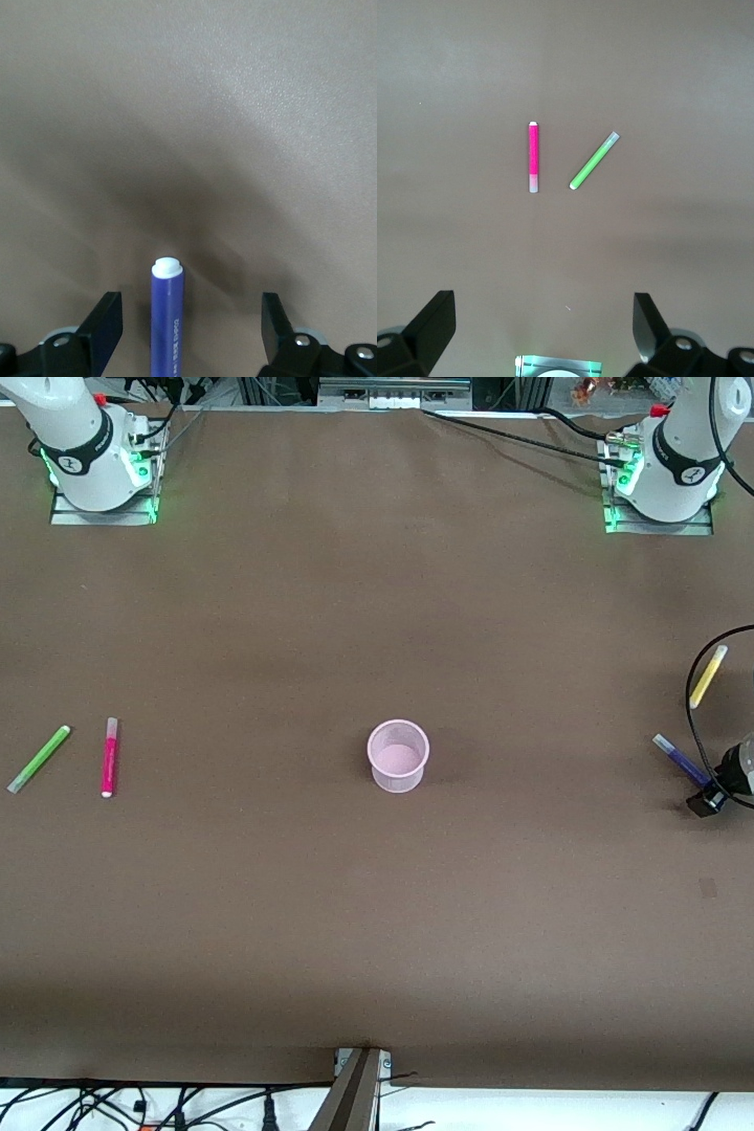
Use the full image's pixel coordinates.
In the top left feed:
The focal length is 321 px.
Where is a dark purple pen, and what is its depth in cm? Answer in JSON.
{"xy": [168, 322], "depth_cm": 15.0}
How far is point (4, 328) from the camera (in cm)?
16.9
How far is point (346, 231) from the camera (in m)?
0.154
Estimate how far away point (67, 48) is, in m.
0.143
